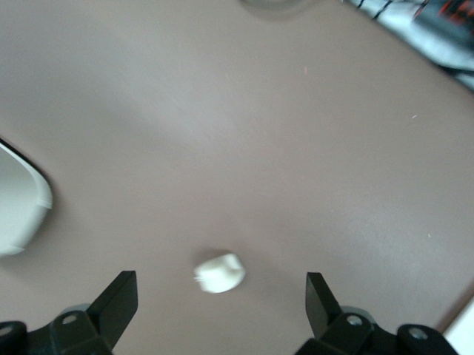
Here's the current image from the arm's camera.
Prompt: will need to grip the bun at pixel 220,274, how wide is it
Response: 6.5 centimetres

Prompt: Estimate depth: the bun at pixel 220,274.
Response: 38.8 centimetres

